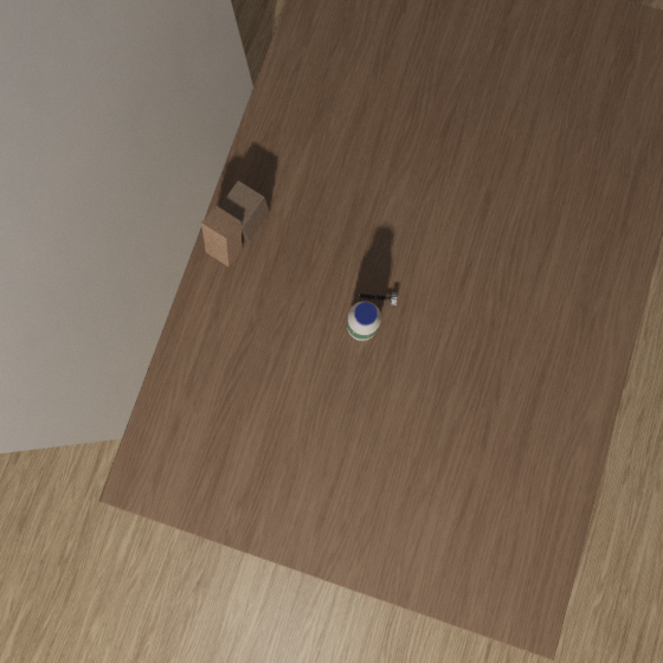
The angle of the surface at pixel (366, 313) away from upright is 90 deg.
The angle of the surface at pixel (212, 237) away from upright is 16 deg.
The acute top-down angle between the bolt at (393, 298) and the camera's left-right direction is 6 deg.
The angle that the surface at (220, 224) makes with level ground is 15 deg.
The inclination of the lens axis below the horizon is 82 deg.
